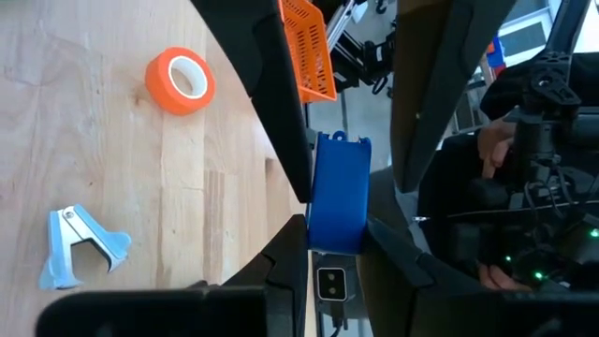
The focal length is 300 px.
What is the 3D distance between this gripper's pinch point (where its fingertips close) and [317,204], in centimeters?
2.2

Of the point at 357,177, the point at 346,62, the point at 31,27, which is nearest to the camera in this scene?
the point at 357,177

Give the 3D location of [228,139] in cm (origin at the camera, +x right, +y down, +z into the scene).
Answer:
(-8.6, -3.7, 35.6)

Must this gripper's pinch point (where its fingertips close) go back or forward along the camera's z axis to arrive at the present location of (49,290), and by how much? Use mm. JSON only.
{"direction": "forward", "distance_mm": 94}

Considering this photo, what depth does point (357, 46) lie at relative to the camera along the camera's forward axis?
0.691 metres

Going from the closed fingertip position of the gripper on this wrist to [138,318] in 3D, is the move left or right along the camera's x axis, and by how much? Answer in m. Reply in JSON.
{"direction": "left", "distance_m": 0.030}

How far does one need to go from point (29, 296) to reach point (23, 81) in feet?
0.483

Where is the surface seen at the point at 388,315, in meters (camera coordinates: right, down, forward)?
(0.020, 0.034, 0.071)

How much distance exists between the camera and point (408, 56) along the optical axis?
3.20 inches

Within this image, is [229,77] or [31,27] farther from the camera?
[229,77]

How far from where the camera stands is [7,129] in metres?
0.201

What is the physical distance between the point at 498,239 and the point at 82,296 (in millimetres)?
588

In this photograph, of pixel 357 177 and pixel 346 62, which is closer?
pixel 357 177

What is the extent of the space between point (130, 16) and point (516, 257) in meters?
0.602

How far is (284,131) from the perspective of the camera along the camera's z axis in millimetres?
79

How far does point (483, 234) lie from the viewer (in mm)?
510

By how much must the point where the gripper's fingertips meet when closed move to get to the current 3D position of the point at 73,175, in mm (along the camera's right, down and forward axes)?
(-182, -16, 117)

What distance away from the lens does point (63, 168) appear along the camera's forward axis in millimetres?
222

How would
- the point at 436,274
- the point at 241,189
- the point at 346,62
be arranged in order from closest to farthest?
the point at 436,274
the point at 241,189
the point at 346,62

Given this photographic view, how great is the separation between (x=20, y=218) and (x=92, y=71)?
126 millimetres

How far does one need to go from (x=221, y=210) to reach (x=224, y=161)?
0.182 feet

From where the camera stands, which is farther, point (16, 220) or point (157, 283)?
point (157, 283)

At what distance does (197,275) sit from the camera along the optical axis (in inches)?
11.57

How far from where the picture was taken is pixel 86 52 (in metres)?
0.249

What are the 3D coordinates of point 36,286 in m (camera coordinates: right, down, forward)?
(-0.176, 0.076, 0.199)

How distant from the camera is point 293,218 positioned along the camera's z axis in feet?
0.335

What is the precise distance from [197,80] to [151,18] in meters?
0.076
